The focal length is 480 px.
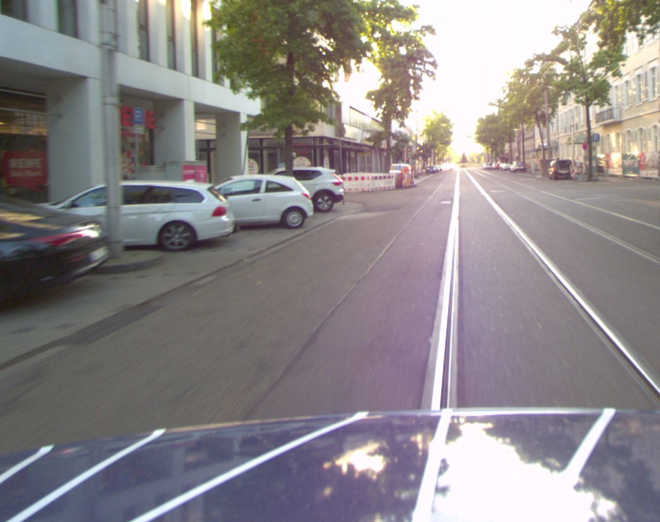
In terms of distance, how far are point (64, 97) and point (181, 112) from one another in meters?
4.02

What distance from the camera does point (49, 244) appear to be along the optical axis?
7024 millimetres

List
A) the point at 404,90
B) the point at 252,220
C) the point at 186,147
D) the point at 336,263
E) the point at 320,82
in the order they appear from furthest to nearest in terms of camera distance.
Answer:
the point at 404,90
the point at 186,147
the point at 320,82
the point at 252,220
the point at 336,263

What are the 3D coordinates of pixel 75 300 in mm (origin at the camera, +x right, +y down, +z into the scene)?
(-3416, 444, 8071)

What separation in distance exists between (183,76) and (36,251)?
11.1m

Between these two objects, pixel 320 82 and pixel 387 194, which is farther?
pixel 387 194

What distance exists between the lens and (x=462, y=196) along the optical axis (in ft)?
76.2

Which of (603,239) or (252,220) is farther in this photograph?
(252,220)

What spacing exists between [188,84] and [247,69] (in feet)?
9.73

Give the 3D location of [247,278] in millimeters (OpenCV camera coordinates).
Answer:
(-1220, 232, 8552)

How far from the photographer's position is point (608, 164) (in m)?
36.7

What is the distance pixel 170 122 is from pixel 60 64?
4.76m

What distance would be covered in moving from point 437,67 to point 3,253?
28.9 m

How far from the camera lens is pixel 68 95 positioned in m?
12.7

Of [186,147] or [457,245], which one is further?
[186,147]

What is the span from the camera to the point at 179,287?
855cm

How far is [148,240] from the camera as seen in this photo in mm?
10671

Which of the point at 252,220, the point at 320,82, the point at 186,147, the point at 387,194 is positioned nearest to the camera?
the point at 252,220

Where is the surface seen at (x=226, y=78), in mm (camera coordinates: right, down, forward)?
(-3326, -6035, 16335)

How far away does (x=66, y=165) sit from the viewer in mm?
13095

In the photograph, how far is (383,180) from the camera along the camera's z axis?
31305 millimetres

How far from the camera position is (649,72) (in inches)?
1100

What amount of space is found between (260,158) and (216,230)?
31160 millimetres
